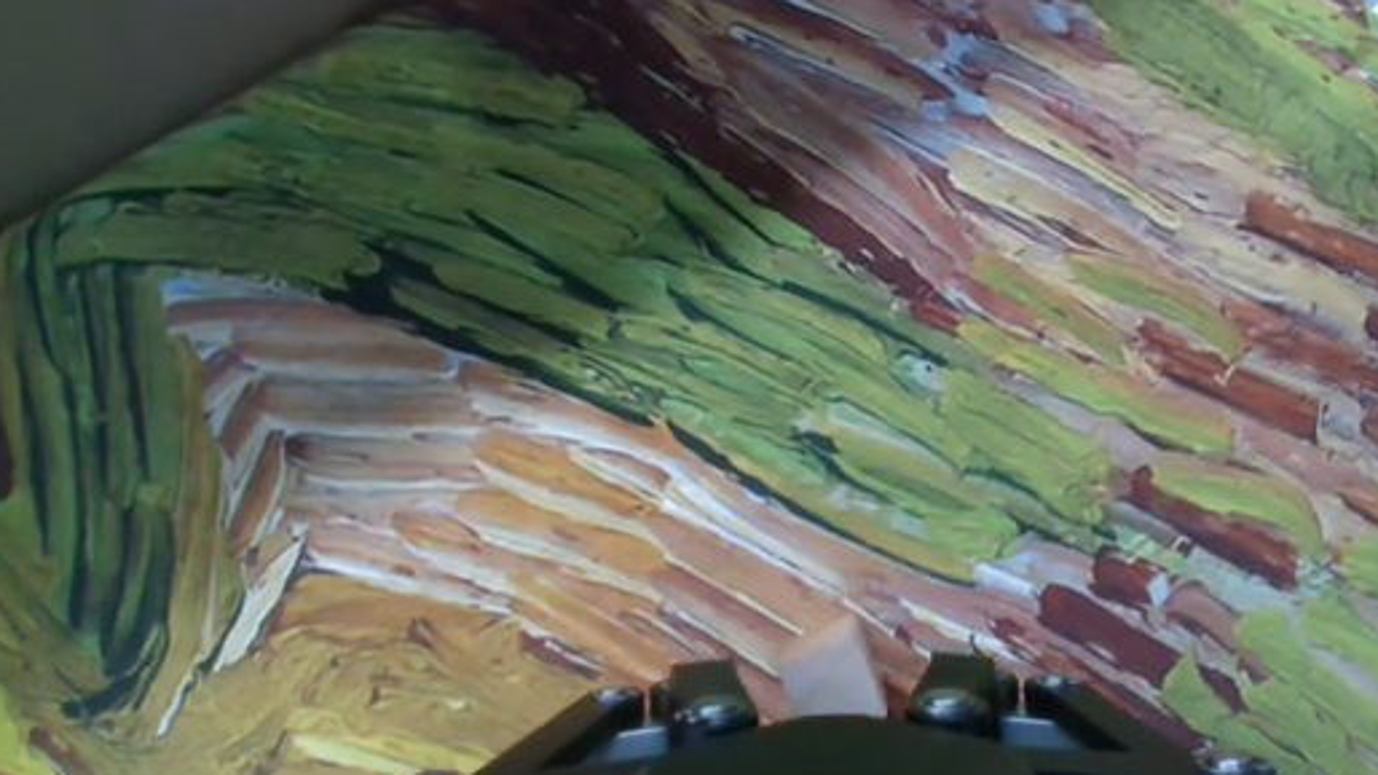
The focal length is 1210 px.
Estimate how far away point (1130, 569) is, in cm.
28.7
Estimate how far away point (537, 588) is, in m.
0.284
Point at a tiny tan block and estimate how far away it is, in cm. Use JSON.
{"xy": [829, 677], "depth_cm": 28.3}
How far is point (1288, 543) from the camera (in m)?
0.288
